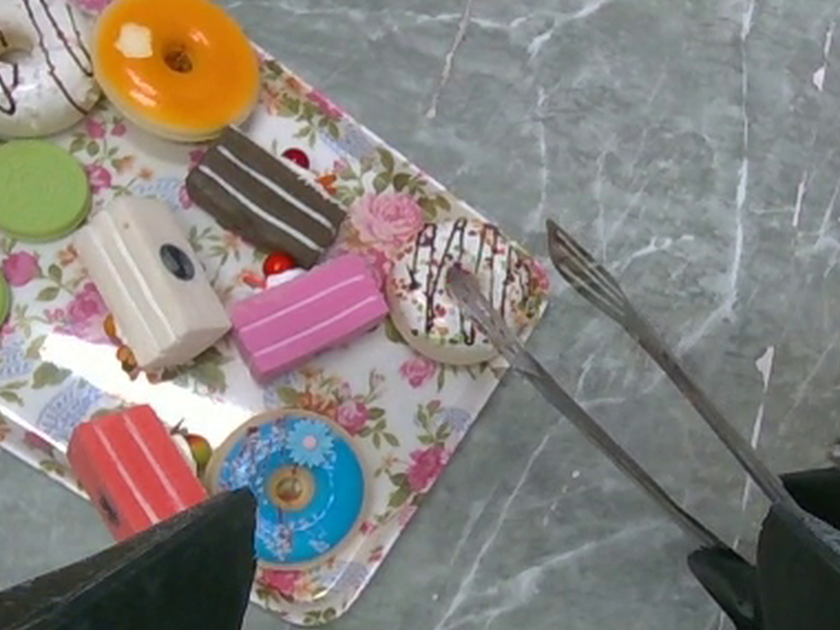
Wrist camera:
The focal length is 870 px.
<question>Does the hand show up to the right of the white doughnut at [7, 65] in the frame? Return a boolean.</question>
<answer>true</answer>
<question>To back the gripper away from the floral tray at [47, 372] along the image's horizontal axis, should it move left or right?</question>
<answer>right</answer>
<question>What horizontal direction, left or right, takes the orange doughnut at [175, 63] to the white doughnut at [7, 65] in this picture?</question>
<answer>left</answer>
